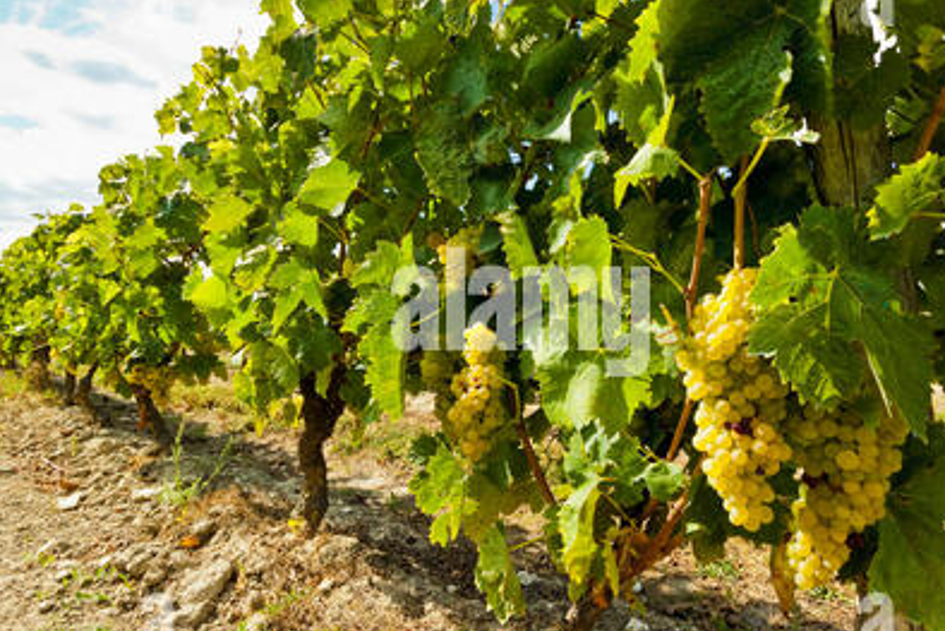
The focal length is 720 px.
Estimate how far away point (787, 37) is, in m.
0.507
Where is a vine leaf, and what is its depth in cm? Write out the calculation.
Position in the image: (838, 320)
Endpoints: (780, 238), (922, 433)
Span in pixels = √((922 − 780)² + (433 − 238)²) = 241 px
True span ≈ 16.9 cm
Distance from the camera = focal length × true span ÷ span in pixels = 720 × 16.9 ÷ 241 = 50.5 cm
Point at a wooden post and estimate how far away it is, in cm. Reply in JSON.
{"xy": [852, 188], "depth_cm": 62.5}
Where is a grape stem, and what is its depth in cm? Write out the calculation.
Position in the image: (689, 313)
Endpoints: (646, 519), (708, 173)
Span in pixels = √((708 − 646)² + (519 − 173)²) = 352 px
True span ≈ 28.1 cm
Distance from the camera = focal length × true span ÷ span in pixels = 720 × 28.1 ÷ 352 = 57.5 cm
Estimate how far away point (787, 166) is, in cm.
66.8
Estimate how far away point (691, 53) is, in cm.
53.6
